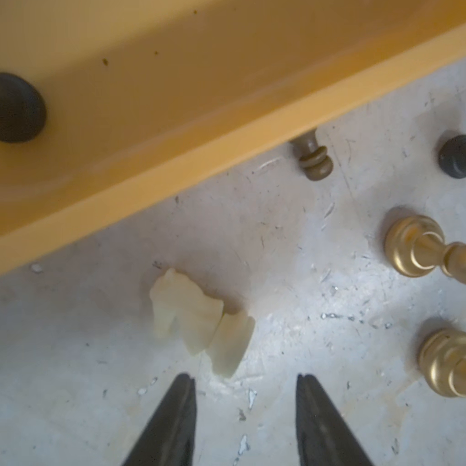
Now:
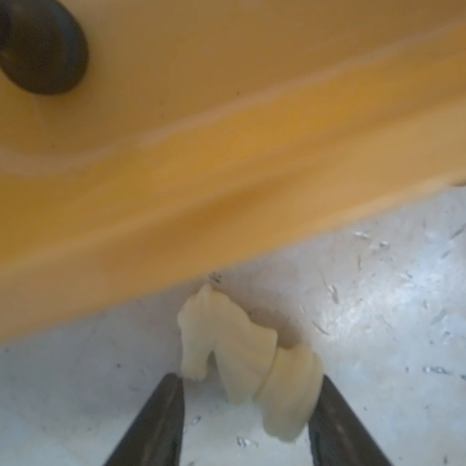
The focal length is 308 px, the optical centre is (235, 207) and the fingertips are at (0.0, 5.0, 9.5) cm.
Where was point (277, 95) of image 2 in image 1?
[187, 128]
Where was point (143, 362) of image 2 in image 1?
[108, 338]
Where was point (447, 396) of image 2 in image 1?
[341, 334]
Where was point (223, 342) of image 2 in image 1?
[183, 312]
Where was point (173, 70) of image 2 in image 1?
[110, 117]
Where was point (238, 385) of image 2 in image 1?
[193, 342]
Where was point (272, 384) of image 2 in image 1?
[217, 338]
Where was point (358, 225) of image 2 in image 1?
[258, 215]
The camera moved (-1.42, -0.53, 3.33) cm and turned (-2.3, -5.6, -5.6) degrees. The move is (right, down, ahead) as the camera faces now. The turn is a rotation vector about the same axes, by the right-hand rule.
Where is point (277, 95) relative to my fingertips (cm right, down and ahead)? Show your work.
Match in image 1: (187, 128)
Lens distortion: small
With the camera's turn undone = (187, 128) rotated by (2.3, 5.6, 5.6) degrees = (226, 113)
Parallax in x = 226 − 277 = -51 px
Pixels from centre = 226 − 235 = -9 px
Depth = (focal length × move right − pixels from centre × move ahead) ÷ parallax = (308 × (-1.42) − (-9) × 3.33) ÷ (-51) = (-437.36 − (-29.97)) ÷ (-51) = -407.39 ÷ (-51) = 8.0 cm
Right of the camera ≈ 1.1 cm
Down from the camera ≈ -2.7 cm
Offset = (right, down, depth) − fingertips = (1.1, -2.7, 8.0) − (0.0, 5.0, 9.5) = (1.1, -7.7, -1.5) cm
Between the fingers? no
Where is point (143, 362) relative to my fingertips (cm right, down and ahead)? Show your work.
Match in image 1: (108, 338)
Lens distortion: small
With the camera's turn undone = (108, 338) rotated by (2.3, 5.6, 5.6) degrees = (133, 308)
Parallax in y = 308 − 362 = -54 px
Pixels from centre = 308 − 207 = 101 px
Depth = (focal length × move down − pixels from centre × move ahead) ÷ parallax = (308 × (-0.53) − 101 × 3.33) ÷ (-54) = (-163.24 − 336.33) ÷ (-54) = -499.57 ÷ (-54) = 9.3 cm
Right of the camera ≈ -2.8 cm
Down from the camera ≈ 4.4 cm
Offset = (right, down, depth) − fingertips = (-2.8, 4.4, 9.3) − (0.0, 5.0, 9.5) = (-2.8, -0.6, -0.2) cm
Between the fingers? maybe
